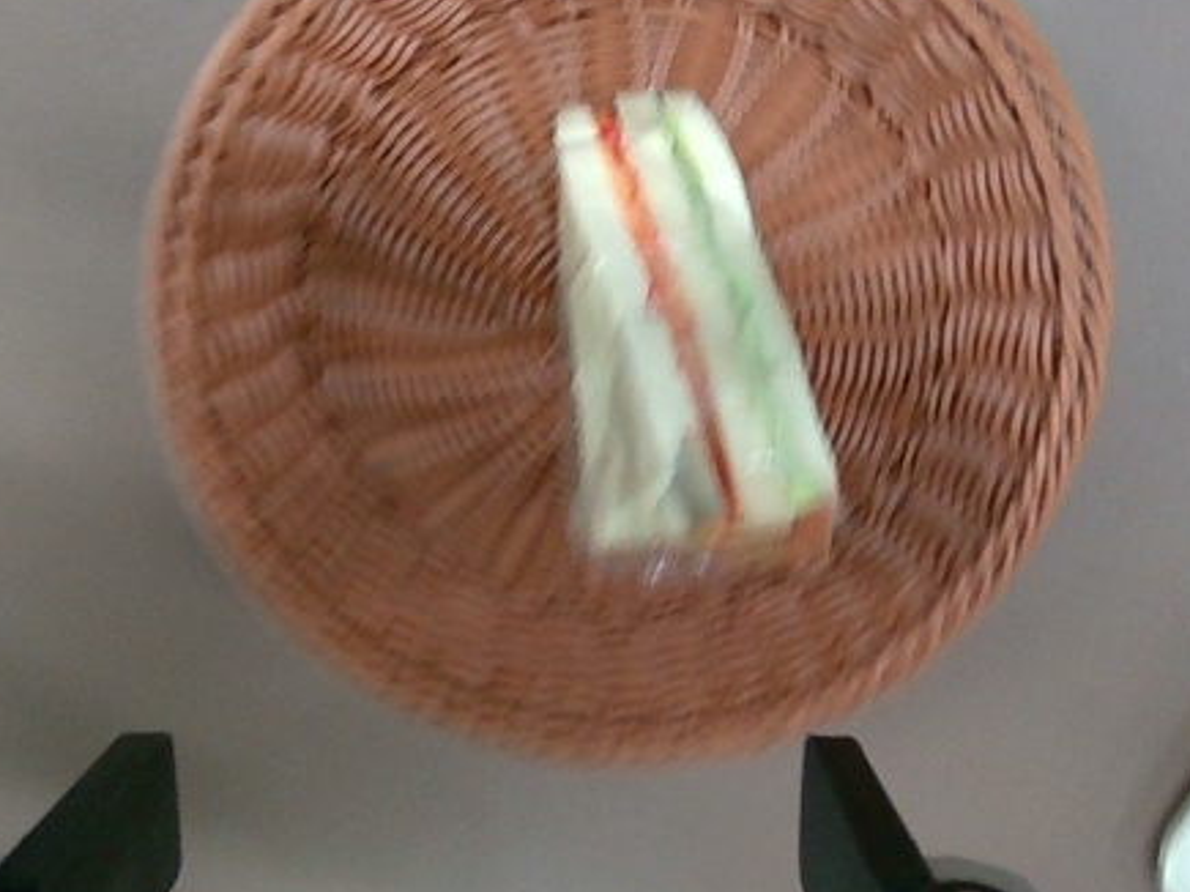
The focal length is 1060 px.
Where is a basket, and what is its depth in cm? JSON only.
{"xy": [354, 225], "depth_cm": 36.6}
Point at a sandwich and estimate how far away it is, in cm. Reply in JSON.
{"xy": [707, 458], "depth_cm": 25.4}
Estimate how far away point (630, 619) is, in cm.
38.9
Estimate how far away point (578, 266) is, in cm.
31.4
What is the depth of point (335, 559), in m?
0.370
